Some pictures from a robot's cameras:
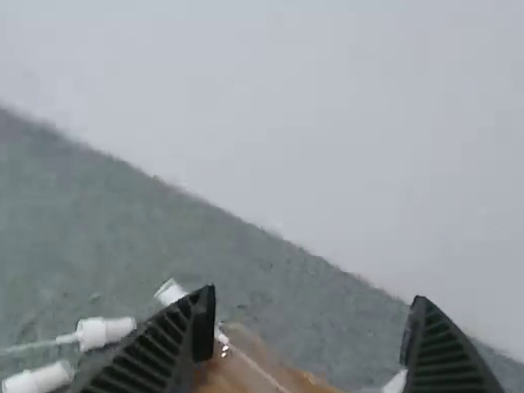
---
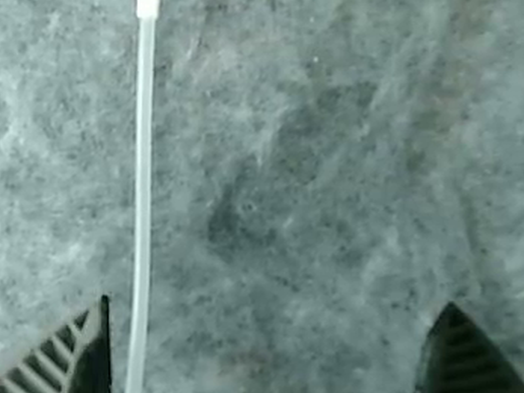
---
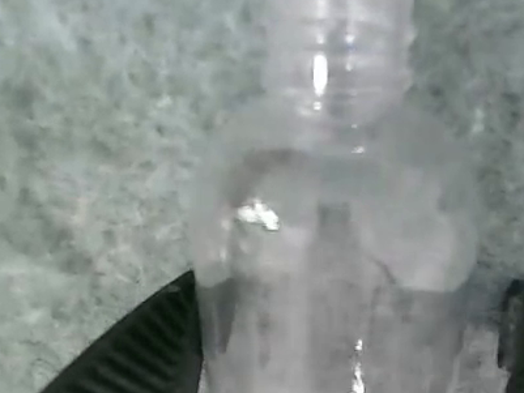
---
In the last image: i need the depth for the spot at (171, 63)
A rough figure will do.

4 in.

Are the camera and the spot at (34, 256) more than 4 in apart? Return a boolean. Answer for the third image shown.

True

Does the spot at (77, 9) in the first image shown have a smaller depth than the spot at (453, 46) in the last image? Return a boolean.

False

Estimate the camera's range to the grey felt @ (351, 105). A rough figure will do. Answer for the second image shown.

5 in.

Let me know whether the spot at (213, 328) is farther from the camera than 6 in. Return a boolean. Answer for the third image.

False

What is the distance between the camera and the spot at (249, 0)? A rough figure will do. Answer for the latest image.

4 in.

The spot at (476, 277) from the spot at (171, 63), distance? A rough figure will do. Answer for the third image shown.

3 in.

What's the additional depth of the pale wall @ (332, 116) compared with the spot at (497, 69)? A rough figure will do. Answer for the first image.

3 in.

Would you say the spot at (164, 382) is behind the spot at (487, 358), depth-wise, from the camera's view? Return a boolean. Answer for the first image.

False

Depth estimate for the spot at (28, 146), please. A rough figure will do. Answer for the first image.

22 in.

